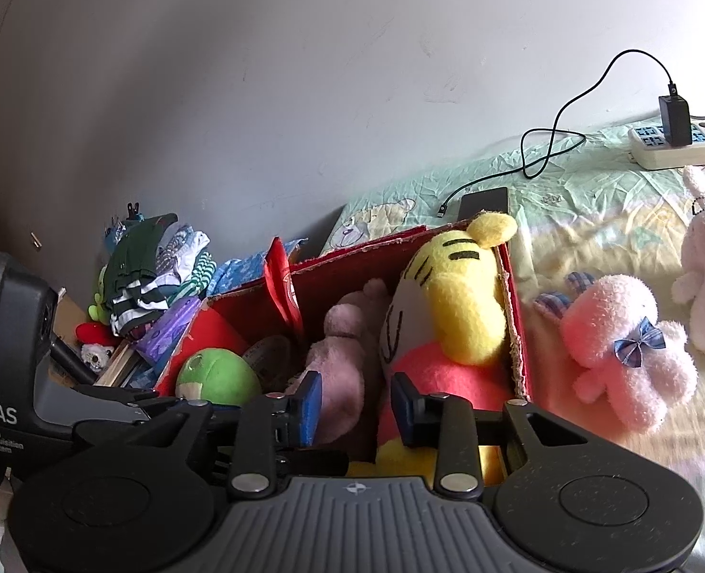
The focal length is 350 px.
How far does the camera sit from the dark phone near x=485, y=202?
Approximately 46.8 centimetres
What is the true 3D distance from the yellow tiger plush near x=456, y=307 to the mauve plush bear near x=344, y=364?
Approximately 7.3 centimetres
Checking: how far is the yellow tiger plush near x=456, y=307 from my camera right now?
Approximately 15.7 centimetres
How far away does the point at x=374, y=134 sit from the point where this was shot?
Approximately 62.8 centimetres
Distance of the pink bunny plush near x=628, y=350 from the lens?
Approximately 18.6 centimetres
whether the green frog plush near x=217, y=376 is farther from the viewer than the mauve plush bear near x=344, y=364
Yes
